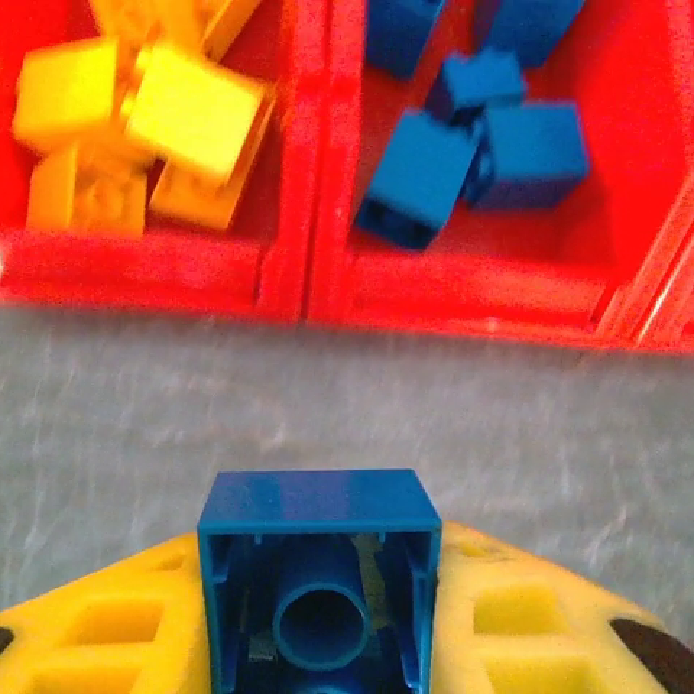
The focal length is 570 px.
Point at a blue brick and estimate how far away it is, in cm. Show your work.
Location: (527, 28)
Edge pixels: (474, 33), (564, 33)
Apparent size = 564 - 474 = 90 px
Actual size ≈ 3.8 cm
Distance = focal length · actual size / apparent size = 570 · 3.8 / 90 = 24.1 cm
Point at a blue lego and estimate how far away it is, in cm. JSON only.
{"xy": [318, 560], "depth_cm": 8.0}
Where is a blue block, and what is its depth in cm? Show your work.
Location: (411, 195)
Edge pixels: (391, 240), (443, 125)
Apparent size = √((443 - 391)² + (240 - 125)²) = 126 px
Actual size ≈ 4.7 cm
Distance = focal length · actual size / apparent size = 570 · 4.7 / 126 = 21.3 cm
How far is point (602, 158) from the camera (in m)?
0.214
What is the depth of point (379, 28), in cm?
23.2
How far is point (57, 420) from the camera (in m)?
0.211
